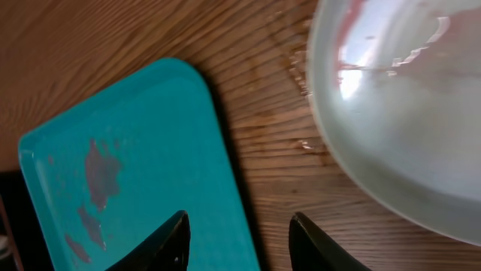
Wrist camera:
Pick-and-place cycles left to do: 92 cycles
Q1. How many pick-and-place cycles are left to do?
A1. 92 cycles

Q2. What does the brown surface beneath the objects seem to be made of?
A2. Wood, or a wood-look material

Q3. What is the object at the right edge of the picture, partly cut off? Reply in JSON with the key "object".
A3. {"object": "white bowl or dish"}

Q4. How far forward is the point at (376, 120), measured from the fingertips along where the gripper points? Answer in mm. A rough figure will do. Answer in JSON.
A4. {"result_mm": 70}

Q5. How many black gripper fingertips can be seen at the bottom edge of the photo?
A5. There are two black gripper fingertips.

